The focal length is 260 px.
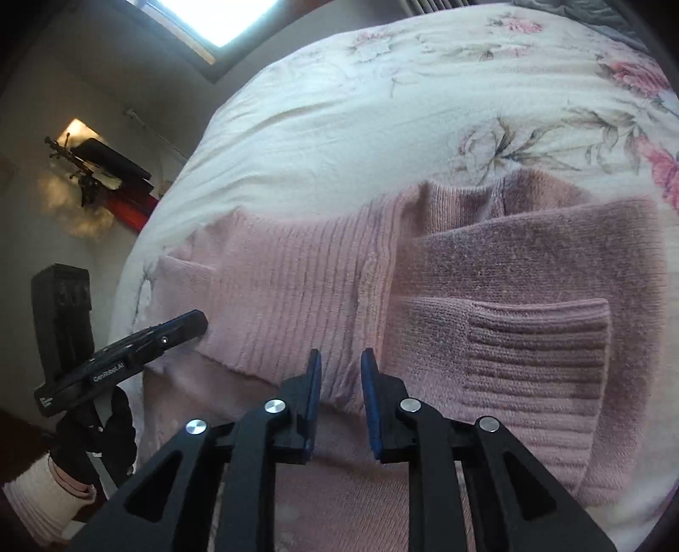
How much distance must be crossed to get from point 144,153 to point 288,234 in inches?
98.14

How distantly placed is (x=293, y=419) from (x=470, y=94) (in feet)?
0.962

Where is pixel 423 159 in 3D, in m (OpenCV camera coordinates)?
(0.066, -0.104, 0.182)

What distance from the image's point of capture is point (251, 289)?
195mm

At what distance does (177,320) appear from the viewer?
0.184m

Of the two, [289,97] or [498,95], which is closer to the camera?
[498,95]

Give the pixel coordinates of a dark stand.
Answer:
(106, 166)

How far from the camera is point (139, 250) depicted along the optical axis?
0.453m

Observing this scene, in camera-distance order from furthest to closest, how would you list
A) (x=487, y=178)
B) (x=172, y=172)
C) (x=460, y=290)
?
(x=172, y=172) > (x=487, y=178) > (x=460, y=290)

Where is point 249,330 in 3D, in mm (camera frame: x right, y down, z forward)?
(-67, 31, 182)

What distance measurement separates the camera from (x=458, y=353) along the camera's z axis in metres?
0.114

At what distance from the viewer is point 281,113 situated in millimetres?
357

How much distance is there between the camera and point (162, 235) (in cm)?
39.2

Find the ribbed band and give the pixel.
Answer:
(297, 289)

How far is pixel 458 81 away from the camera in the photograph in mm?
199

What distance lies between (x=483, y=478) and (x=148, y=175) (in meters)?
2.072

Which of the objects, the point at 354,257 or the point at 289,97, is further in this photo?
the point at 289,97

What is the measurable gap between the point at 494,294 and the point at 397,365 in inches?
2.50

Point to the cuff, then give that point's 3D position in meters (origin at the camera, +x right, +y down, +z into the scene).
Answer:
[539,357], at (0.085, 0.029, 0.084)

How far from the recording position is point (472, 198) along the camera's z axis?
0.142 m
